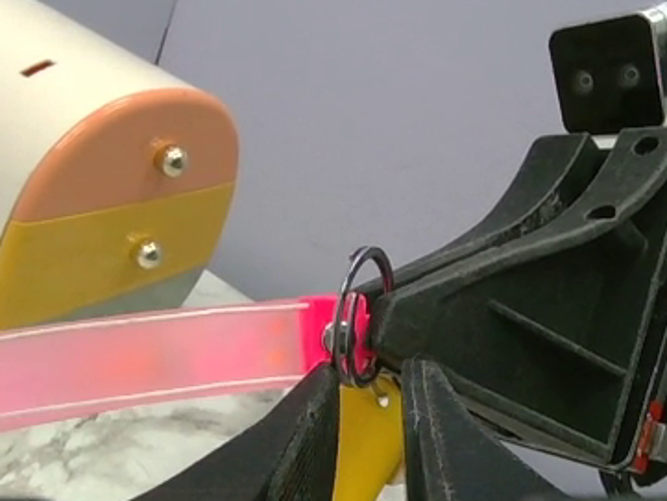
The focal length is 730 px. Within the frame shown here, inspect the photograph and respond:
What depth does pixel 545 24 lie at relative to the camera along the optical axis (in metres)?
0.657

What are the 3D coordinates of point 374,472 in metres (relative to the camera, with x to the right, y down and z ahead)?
(0.009, 0.049, 0.157)

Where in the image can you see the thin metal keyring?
(359, 318)

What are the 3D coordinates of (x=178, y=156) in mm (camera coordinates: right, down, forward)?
(-104, -64, 510)

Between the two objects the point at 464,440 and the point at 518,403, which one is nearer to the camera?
the point at 464,440

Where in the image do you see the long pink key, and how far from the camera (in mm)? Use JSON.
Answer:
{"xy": [113, 368], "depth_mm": 139}

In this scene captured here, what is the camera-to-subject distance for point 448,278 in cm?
16.4

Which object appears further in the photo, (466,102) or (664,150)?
(466,102)

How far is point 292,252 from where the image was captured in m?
0.833

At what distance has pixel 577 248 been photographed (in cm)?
19.5

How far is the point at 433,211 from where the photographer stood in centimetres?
74.5

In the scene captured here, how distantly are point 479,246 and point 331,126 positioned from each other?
60.3cm

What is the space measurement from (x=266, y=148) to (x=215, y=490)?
75.4 centimetres

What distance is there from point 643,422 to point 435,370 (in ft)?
0.284

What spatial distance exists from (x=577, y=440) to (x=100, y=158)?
367 mm

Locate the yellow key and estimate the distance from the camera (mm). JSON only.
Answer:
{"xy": [361, 459], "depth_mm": 157}

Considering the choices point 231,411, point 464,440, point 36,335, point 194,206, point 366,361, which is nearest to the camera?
point 464,440

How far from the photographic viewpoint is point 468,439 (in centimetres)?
9.6

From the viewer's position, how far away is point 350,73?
2.480 ft

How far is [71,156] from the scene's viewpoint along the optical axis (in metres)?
0.444
